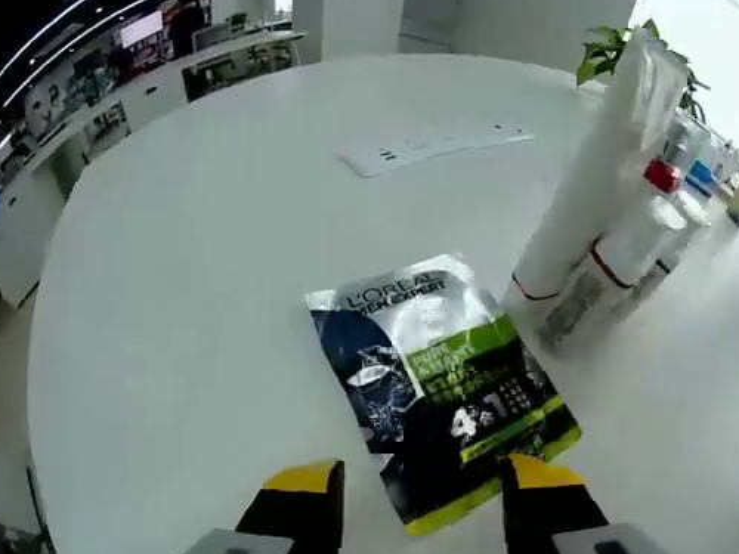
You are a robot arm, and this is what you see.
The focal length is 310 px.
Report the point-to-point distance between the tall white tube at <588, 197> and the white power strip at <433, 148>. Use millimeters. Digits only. 256
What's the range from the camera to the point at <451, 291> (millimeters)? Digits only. 202
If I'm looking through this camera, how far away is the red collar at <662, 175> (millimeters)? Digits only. 99
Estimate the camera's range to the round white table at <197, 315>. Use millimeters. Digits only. 197
